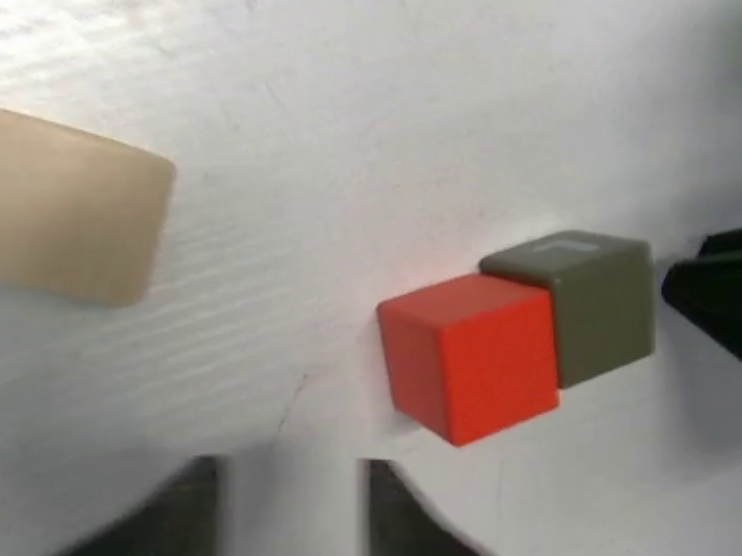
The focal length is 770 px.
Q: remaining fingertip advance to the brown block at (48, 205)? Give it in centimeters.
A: approx. 3.2 centimeters
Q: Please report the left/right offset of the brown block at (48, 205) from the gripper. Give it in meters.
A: 0.044 meters left
